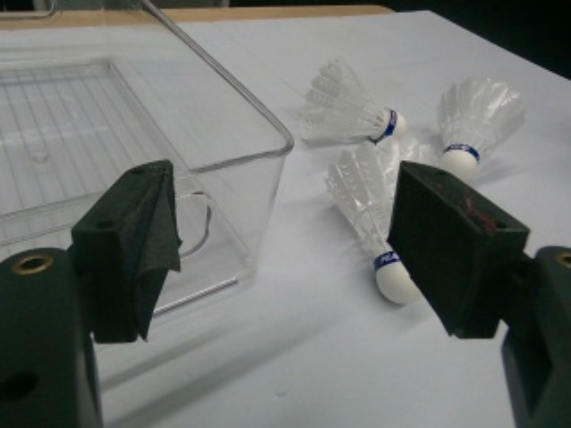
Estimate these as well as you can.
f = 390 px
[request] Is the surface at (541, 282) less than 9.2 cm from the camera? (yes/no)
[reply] Yes.
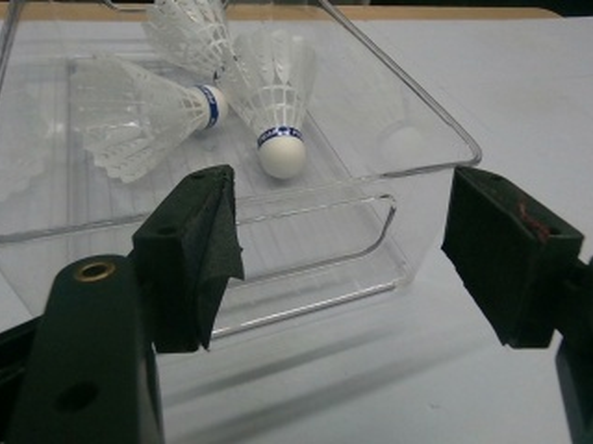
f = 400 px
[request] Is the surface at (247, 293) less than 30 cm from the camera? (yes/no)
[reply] Yes.
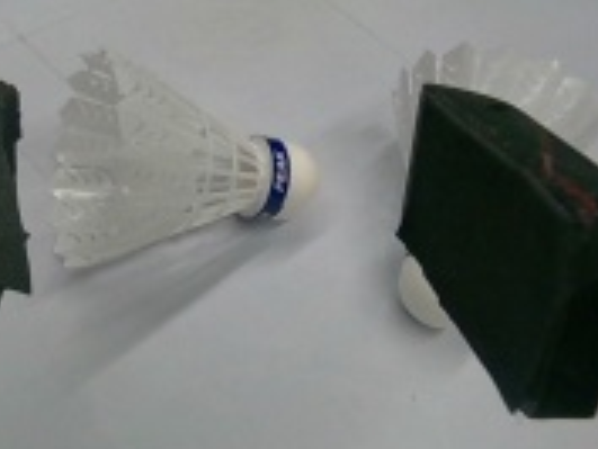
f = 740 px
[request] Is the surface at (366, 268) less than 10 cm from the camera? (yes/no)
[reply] No.
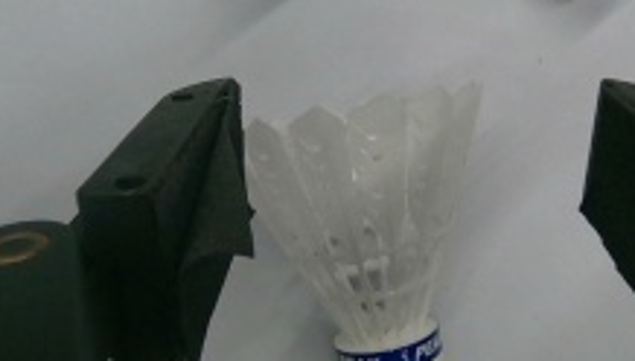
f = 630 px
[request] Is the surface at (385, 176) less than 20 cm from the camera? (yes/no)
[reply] Yes.
